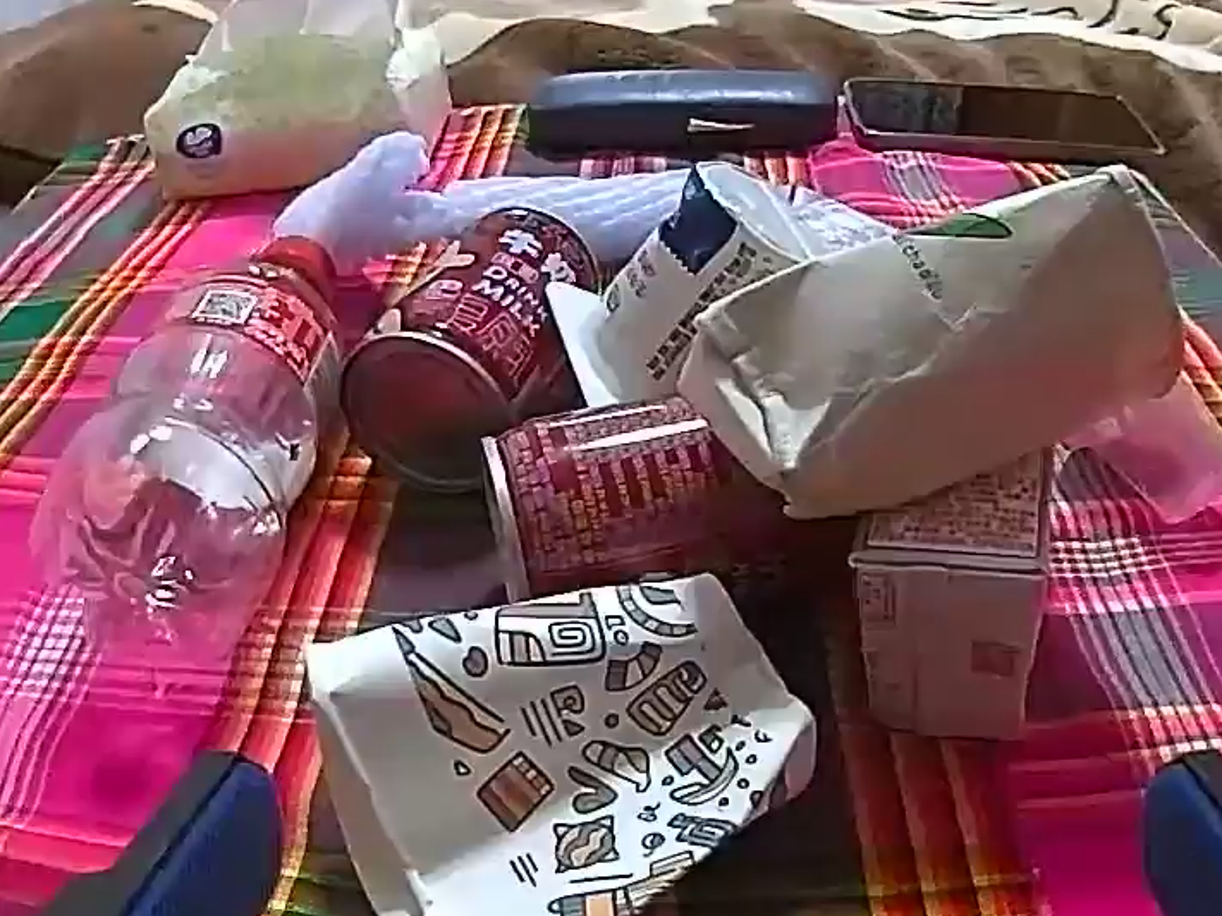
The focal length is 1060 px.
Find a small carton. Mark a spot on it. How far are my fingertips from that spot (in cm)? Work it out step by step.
Where the fingertips would meet: pixel (715, 734), depth ≈ 13.1 cm
Small carton: pixel (953, 566), depth ≈ 18.7 cm
Ahead = object depth - fingertip depth = 18.7 - 13.1 = 5.6 cm
Right of the fingertips ≈ 4.3 cm
Down from the fingertips ≈ -1.5 cm
Total distance = √(ahead² + right² + down²) = √(5.6² + 4.3² + (-1.5)²) = 7.2 cm
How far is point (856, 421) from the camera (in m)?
0.18
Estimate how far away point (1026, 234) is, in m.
0.18
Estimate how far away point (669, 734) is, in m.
0.20
